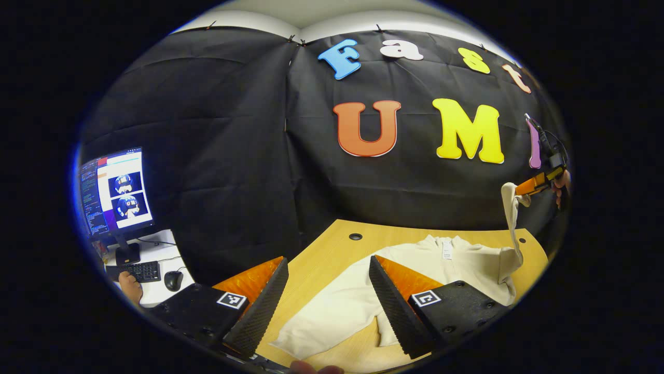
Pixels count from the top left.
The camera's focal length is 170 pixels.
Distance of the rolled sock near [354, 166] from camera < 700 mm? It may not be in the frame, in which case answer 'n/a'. n/a
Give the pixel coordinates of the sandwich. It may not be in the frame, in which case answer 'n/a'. n/a
